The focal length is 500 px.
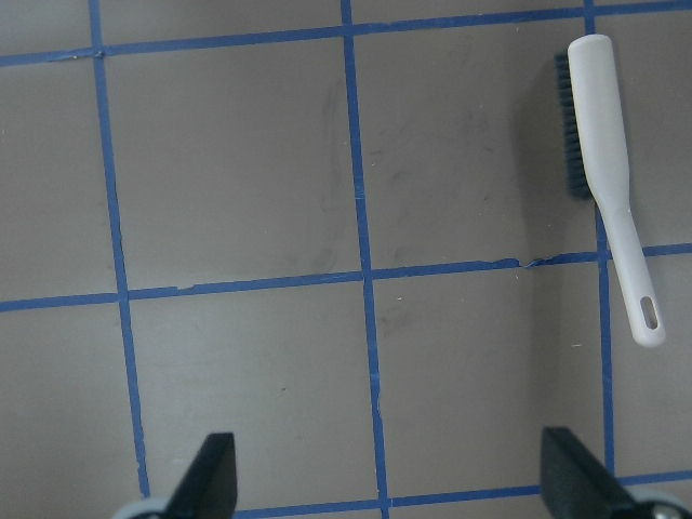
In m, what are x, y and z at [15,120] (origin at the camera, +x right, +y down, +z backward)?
(-0.330, -0.133, -0.487)

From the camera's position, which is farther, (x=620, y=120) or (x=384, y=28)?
(x=384, y=28)

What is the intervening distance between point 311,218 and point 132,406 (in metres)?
0.266

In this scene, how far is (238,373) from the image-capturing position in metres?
0.509

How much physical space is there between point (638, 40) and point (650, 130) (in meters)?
0.088

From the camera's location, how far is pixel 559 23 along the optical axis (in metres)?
0.484

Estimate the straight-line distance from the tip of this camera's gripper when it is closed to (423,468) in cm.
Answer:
39.8

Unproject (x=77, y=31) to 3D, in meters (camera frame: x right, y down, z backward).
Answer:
(-0.266, -0.217, -0.481)

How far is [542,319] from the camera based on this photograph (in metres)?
0.507

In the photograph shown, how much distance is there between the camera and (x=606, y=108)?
439 mm

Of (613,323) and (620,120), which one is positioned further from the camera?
(613,323)

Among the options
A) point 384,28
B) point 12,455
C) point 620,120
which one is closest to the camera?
point 620,120

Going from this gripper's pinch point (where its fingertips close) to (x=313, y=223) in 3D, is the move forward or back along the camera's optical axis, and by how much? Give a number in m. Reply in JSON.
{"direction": "forward", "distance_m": 0.338}

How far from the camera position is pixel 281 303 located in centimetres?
50.4

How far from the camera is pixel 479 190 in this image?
1.630 ft

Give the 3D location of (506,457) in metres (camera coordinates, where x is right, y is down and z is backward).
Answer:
(0.160, 0.209, -0.518)

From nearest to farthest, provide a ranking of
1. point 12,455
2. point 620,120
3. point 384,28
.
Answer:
point 620,120 < point 384,28 < point 12,455

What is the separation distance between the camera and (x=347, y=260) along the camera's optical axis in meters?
0.501

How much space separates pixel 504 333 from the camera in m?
0.508

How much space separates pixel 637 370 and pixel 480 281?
188 millimetres

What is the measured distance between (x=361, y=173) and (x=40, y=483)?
46.2cm

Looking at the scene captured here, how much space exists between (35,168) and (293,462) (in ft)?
1.288

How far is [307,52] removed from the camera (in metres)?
0.485

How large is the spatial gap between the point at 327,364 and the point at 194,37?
0.348 m

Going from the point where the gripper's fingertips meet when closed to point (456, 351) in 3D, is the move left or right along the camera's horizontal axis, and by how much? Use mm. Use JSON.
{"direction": "right", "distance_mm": 95}

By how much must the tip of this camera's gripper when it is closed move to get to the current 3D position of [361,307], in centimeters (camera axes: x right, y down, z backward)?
(-0.2, -0.8, -34.5)

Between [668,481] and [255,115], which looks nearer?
[255,115]
